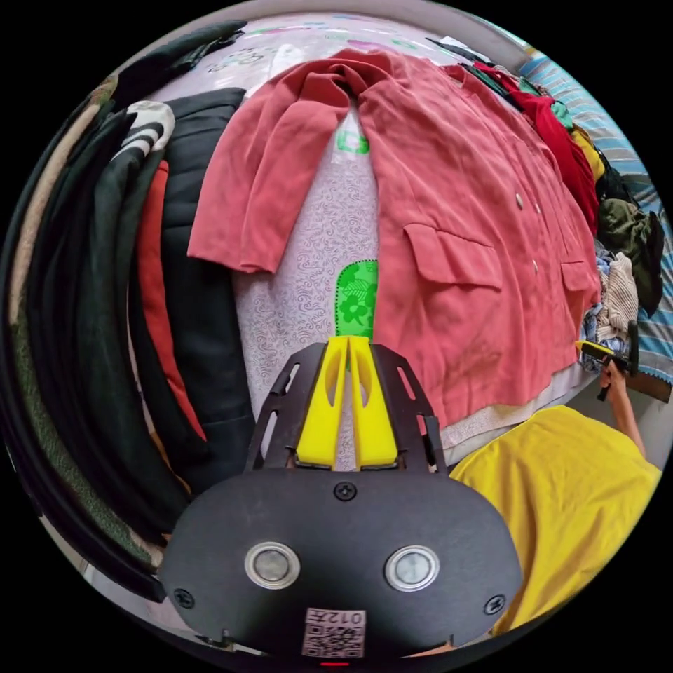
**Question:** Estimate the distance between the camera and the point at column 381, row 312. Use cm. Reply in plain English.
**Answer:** Estimated at 17.9 cm.

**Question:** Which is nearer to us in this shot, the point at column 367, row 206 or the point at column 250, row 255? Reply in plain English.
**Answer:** Should be the point at column 250, row 255.

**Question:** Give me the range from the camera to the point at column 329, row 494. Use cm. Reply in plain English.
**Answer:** I'd estimate 4.5 cm.

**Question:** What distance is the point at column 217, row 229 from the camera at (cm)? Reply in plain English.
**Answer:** 14.2 cm.

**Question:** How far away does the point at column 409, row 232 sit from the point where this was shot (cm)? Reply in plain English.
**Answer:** 17.3 cm, roughly.

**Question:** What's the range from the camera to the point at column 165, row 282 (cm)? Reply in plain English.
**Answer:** That's 14.2 cm.

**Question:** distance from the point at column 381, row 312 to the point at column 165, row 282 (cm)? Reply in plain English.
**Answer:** About 21.4 cm, straight-line.

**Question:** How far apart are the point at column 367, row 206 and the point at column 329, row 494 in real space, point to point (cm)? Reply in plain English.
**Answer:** Roughly 23.4 cm.

